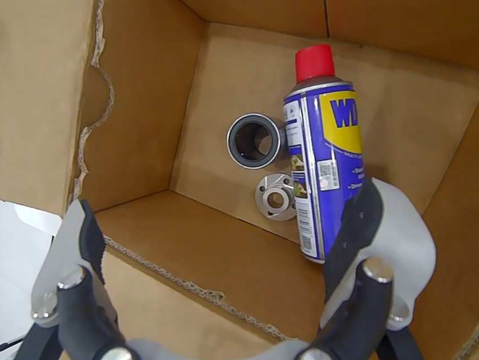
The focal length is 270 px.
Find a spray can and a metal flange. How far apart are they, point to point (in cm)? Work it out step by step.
Spray can: at (325, 148), depth ≈ 22.5 cm
Metal flange: at (277, 197), depth ≈ 30.9 cm
Difference across the image ≈ 5.3 cm
Depth difference = 30.9 - 22.5 = 8.4 cm
Distance = sqrt(difference across the image^2 + depth difference^2) = sqrt(5.3^2 + 8.4^2) = 9.9 cm
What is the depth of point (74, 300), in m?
0.07
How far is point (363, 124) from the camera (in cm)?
26.7
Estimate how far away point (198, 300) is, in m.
0.20
